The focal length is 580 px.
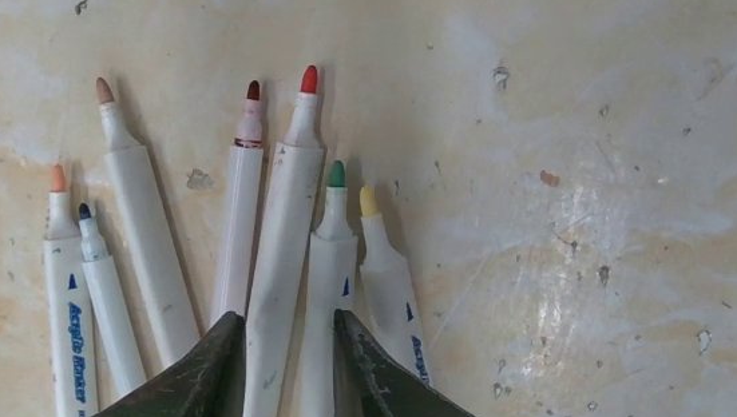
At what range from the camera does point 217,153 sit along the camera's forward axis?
0.159 m

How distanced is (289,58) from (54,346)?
112mm

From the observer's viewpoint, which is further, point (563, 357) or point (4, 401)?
point (4, 401)

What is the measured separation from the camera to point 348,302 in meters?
0.157

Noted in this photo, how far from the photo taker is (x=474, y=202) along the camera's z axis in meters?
0.154

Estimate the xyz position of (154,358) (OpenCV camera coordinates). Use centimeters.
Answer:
(-6.6, 4.6, 17.0)

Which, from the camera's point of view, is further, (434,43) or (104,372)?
(104,372)

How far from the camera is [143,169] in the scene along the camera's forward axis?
0.515 ft

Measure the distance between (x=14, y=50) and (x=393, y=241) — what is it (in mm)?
123

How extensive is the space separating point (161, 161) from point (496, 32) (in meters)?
0.095

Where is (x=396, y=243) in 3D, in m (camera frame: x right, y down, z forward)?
(0.007, 0.010, 0.158)

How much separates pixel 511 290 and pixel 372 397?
78 mm

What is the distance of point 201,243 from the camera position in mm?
164

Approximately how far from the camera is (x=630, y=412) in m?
0.159

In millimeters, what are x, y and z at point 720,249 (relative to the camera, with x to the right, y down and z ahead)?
(85, 10, 150)

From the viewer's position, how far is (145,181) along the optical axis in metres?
0.157

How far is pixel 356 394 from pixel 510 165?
0.081 meters

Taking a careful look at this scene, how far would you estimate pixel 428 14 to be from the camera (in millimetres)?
148

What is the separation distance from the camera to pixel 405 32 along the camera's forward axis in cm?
14.9

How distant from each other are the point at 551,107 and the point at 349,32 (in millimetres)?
53

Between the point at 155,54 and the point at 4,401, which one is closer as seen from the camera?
the point at 155,54
